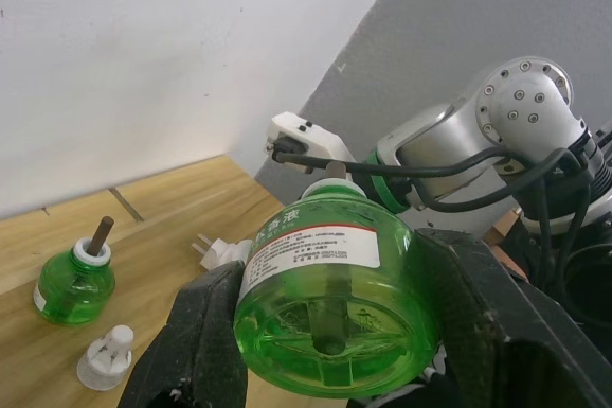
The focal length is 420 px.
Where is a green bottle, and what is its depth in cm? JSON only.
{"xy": [335, 321], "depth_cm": 8.5}
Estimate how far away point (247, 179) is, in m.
0.464
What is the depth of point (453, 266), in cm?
7.7
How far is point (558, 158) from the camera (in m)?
0.252
